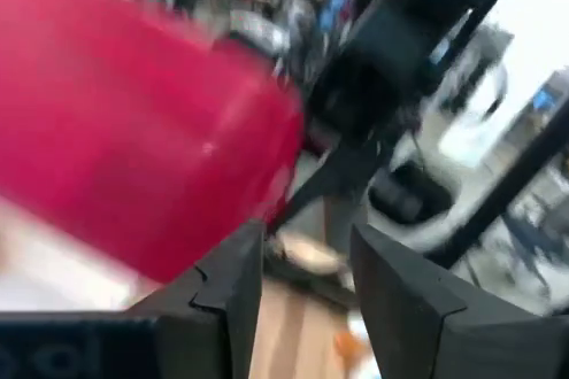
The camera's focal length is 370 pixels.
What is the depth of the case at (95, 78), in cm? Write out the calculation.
True size ≈ 7.9 cm
Endpoints: (24, 208), (138, 1)
Size in pixels = √((138 − 24)² + (208 − 1)²) = 236 px
Depth = focal length × true size / size in pixels = 370 × 7.9 / 236 = 12.4 cm
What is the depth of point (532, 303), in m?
3.15
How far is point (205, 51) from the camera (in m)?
0.13
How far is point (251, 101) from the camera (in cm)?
13.1
